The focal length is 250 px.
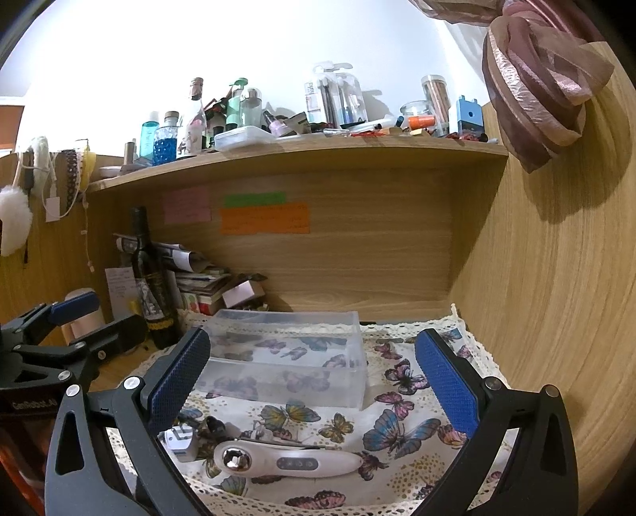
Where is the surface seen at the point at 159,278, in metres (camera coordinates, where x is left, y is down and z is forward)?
(0.289, 0.029, 0.405)

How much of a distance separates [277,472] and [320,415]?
0.11m

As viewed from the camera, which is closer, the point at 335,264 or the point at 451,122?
the point at 451,122

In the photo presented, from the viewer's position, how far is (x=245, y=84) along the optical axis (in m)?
0.41

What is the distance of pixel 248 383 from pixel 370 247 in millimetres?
357

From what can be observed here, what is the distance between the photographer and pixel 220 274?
1.642ft

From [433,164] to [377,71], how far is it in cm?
27.7

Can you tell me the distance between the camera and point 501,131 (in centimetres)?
23.4

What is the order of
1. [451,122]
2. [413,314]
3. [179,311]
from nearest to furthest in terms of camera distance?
[451,122] < [179,311] < [413,314]

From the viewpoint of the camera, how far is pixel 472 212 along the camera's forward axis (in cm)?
37.1

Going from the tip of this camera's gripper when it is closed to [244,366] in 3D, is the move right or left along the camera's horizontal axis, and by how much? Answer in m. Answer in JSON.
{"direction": "left", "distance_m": 0.084}

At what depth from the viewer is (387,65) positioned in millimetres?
415

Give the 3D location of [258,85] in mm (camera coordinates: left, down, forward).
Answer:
(127, -430, 467)

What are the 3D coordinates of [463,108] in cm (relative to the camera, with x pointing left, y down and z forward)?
(-24.2, -24.7, 27.7)

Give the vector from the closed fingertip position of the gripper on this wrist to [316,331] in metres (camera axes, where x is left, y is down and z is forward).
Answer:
(-0.009, 0.100, 0.356)

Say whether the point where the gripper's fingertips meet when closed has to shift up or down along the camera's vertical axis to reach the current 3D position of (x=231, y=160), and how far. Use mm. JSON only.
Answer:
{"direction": "up", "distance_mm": 175}

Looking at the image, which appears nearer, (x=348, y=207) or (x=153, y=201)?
(x=348, y=207)

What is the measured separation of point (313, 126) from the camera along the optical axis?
28.3 centimetres

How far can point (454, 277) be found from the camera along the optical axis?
46.6cm

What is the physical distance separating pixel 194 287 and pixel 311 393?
31.8 centimetres

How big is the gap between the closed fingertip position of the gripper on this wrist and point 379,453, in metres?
0.21

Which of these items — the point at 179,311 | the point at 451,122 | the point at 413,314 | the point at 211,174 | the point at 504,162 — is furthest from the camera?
the point at 413,314

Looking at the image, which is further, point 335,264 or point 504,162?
point 335,264

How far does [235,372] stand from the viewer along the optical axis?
28.6cm

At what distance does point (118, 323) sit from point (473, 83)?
0.64 meters

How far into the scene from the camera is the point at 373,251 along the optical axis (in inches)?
20.09

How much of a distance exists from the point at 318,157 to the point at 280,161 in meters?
0.06
